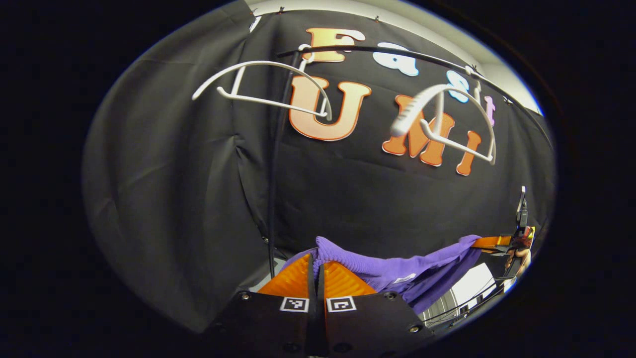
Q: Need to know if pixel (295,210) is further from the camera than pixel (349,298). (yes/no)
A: yes
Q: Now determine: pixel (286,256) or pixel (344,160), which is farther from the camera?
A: pixel (286,256)
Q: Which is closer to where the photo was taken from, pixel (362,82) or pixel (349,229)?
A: pixel (362,82)
